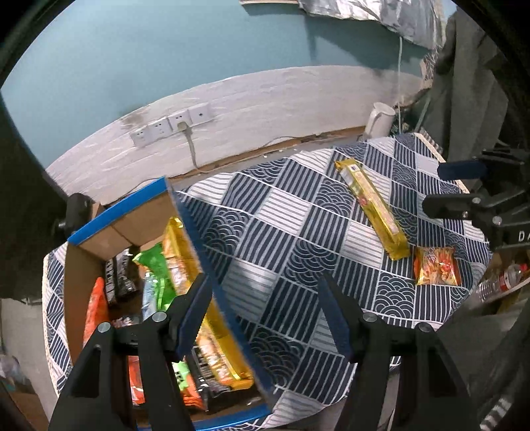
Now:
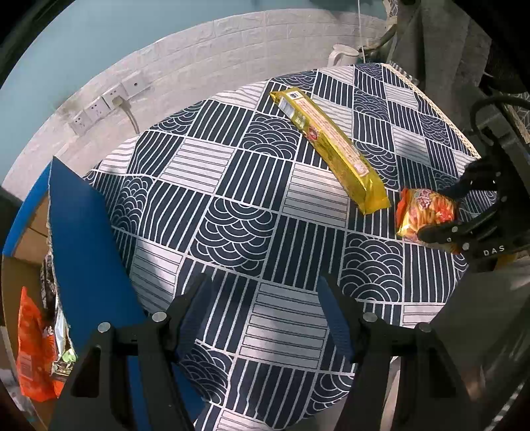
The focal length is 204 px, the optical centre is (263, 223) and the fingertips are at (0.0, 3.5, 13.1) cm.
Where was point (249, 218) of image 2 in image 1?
[321, 256]
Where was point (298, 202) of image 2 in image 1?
[352, 248]
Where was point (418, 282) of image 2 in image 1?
[424, 307]
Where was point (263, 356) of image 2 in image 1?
[325, 347]
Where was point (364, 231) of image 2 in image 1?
[391, 271]
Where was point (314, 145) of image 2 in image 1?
[364, 208]
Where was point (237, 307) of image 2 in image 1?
[311, 313]
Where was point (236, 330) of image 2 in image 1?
[310, 328]
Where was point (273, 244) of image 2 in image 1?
[335, 274]
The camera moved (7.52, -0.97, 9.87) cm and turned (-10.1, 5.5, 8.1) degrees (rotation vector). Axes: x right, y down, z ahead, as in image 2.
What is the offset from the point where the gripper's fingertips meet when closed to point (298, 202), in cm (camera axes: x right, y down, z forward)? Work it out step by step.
Match in image 1: (352, 248)
Lens distortion: too large to triangulate
Estimated depth ≈ 22.0 cm
Right of the camera ≈ 3.9 cm
Down from the camera ≈ -2.4 cm
Offset = (right, down, depth) − fingertips = (3.9, -2.4, 22.0) − (0.0, 3.5, 13.1) = (3.9, -5.9, 8.9) cm
Would the fingertips close on that exact spot? no
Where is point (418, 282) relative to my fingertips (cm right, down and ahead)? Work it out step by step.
Match in image 1: (424, 307)
Lens distortion: too large to triangulate
Estimated depth ≈ 16.4 cm
Right of the camera ≈ 16.6 cm
Down from the camera ≈ 6.3 cm
Offset = (right, down, depth) − fingertips = (16.6, 6.3, 16.4) − (0.0, 3.5, 13.1) = (16.6, 2.8, 3.3) cm
Would the fingertips close on that exact spot? no
